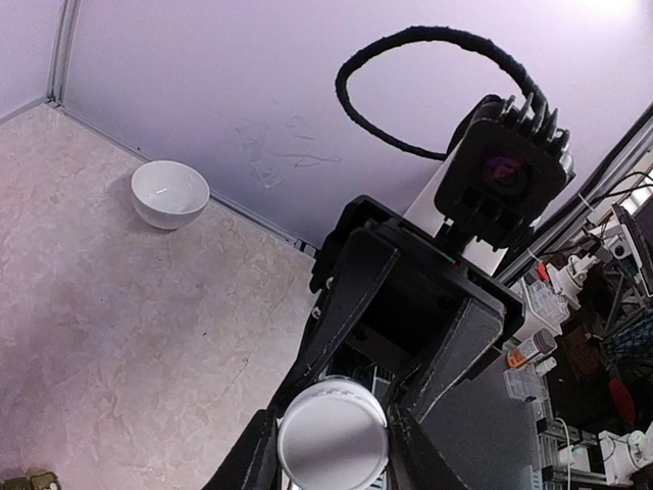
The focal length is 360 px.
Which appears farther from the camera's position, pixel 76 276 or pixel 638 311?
pixel 638 311

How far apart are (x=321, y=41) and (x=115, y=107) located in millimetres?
442

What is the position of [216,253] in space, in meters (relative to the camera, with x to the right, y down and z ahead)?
(-0.168, 0.012, 0.531)

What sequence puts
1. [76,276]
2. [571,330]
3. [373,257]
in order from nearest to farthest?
[373,257] → [76,276] → [571,330]

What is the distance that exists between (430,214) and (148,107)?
2.102ft

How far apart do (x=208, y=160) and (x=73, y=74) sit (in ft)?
1.253

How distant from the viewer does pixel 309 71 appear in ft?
1.716

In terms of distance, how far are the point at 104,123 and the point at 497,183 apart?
0.787 metres

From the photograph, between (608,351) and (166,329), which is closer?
(166,329)

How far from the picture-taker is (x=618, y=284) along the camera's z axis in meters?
2.862

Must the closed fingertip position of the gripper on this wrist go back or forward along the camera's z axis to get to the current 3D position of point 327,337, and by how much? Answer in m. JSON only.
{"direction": "forward", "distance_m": 0.025}

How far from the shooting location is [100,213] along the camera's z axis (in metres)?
0.462

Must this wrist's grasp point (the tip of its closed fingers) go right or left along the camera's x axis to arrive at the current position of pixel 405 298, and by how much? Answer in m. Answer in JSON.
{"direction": "right", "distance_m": 0.033}

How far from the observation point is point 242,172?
0.654 m

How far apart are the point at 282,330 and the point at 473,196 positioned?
0.421m

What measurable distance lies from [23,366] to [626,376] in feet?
11.907

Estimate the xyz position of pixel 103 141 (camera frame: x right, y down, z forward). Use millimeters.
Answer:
(-412, -192, 557)

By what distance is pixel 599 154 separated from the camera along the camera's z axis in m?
0.491

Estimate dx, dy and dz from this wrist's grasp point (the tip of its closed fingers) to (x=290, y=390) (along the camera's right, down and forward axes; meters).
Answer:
(-0.013, -0.004, 0.015)

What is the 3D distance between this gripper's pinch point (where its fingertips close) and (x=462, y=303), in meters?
0.071

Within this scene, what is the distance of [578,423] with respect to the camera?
6.598 feet

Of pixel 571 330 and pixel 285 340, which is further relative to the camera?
pixel 571 330

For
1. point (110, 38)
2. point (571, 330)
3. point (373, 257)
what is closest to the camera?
point (373, 257)

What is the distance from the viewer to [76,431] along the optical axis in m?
0.272

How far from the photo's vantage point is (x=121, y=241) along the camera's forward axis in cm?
45.5

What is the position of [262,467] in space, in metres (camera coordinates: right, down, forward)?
(-0.015, 0.050, 0.070)

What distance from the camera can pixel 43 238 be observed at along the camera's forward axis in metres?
0.384
